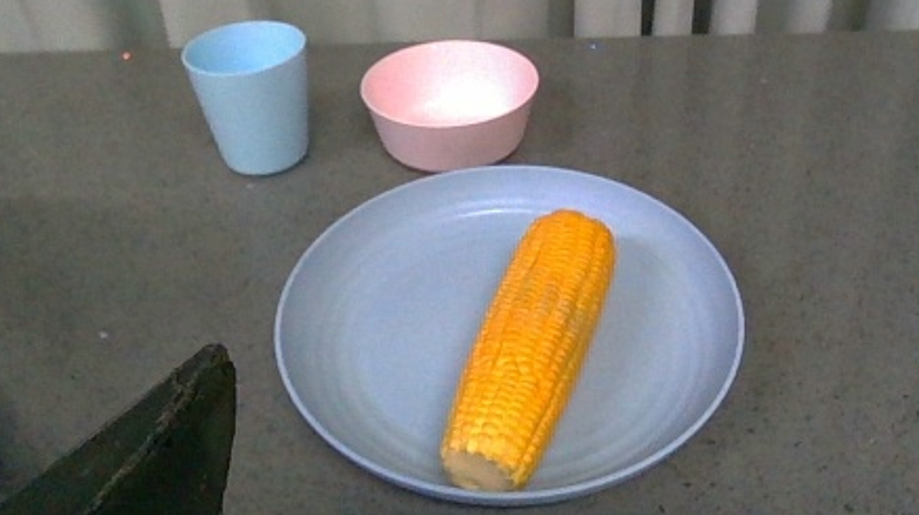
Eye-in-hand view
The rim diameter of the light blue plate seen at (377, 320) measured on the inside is 21.1 cm.
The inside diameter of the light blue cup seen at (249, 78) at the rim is 6.8 cm.
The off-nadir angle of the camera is 51°.
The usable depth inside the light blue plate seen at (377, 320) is 2.4 cm.
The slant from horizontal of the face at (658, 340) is 8°.
